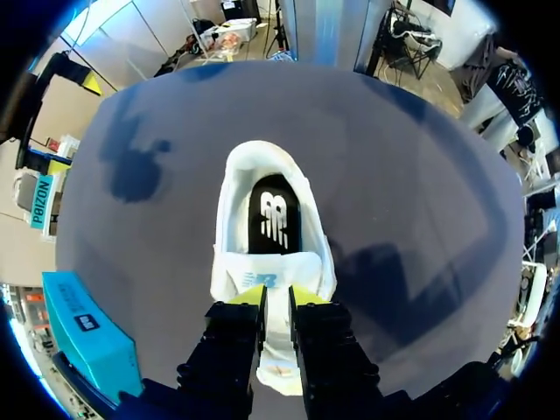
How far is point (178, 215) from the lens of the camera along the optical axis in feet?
0.830

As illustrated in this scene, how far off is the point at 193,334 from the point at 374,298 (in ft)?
0.883

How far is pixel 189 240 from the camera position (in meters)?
0.245

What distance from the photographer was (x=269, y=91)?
0.908 feet

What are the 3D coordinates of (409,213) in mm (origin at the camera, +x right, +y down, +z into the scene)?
(189, -2, 218)

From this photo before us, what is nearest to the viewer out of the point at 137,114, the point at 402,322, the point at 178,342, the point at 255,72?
the point at 402,322

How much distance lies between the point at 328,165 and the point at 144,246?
1.050 feet

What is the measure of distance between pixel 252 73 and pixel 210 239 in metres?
0.326

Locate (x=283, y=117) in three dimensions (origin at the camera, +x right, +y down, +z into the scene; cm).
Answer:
(0.7, -15.2, 26.3)

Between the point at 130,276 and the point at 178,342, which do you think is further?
the point at 130,276

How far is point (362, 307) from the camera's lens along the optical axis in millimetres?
205

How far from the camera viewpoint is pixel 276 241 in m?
0.183

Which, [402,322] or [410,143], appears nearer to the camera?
[402,322]

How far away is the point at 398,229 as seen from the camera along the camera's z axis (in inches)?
8.54

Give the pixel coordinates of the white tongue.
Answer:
(276, 328)

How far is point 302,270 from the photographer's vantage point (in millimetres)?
118

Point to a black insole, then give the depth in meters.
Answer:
(272, 215), 0.185 meters

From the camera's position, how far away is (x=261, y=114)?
0.269 meters

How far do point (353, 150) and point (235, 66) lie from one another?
0.312 metres
